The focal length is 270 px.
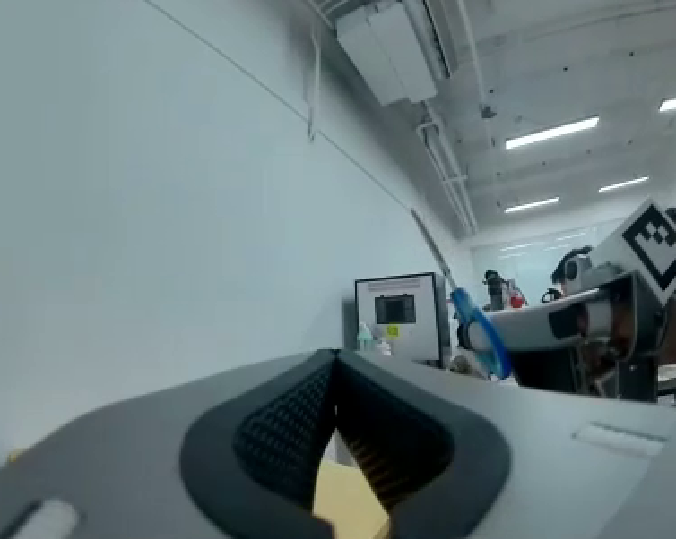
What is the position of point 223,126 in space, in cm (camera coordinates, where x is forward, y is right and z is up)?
(90.7, -45.3, 54.8)

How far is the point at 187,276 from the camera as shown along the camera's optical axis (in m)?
0.775

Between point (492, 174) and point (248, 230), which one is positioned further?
point (492, 174)

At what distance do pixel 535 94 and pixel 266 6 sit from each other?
12.316 ft

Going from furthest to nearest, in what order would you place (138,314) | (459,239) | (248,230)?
(459,239), (248,230), (138,314)

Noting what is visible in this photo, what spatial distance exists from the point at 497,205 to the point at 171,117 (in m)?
6.809

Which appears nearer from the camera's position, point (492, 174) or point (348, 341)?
point (348, 341)

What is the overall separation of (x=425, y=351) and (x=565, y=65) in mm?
3915

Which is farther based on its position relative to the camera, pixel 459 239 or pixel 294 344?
pixel 459 239

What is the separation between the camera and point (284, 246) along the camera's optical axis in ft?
3.830

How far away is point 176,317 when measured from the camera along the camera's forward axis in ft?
2.415

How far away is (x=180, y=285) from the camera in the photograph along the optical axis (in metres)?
0.754

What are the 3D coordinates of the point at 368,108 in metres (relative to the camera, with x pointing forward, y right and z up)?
(2.388, 0.318, 1.603)

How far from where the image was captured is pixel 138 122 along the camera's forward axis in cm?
62.5

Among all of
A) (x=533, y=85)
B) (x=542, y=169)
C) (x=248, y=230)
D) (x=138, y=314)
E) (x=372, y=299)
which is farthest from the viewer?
(x=542, y=169)

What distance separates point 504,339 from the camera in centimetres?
17.5

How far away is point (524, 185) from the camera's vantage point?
5341 mm

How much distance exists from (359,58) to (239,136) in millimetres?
1371

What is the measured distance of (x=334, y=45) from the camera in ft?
5.847

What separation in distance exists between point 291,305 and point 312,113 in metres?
1.104

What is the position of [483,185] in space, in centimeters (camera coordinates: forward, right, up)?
(550.7, 331.1, 180.6)

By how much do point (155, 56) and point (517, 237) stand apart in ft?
23.716

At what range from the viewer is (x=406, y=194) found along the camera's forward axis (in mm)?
3018
